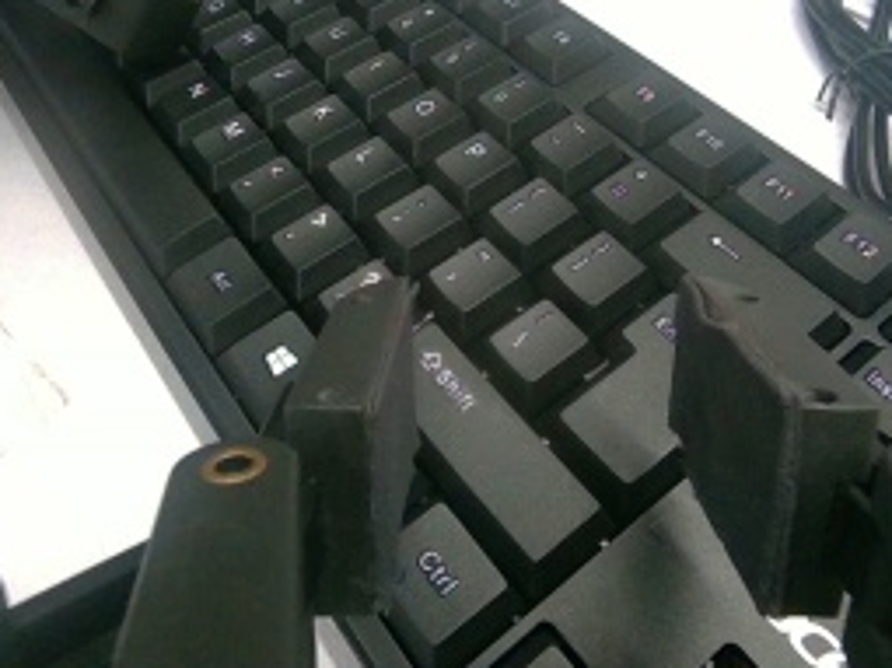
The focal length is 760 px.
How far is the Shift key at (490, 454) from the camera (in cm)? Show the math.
Actual span ≈ 1.7 cm
Edge pixels: (447, 493), (526, 424)
Span in the image = √((526 − 447)² + (493 − 424)²) = 105 px
Depth = focal length × actual span ÷ span in the image = 760 × 1.7 ÷ 105 = 12.3 cm
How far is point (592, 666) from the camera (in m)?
0.108
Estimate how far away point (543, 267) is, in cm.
14.9
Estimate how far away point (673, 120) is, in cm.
16.9
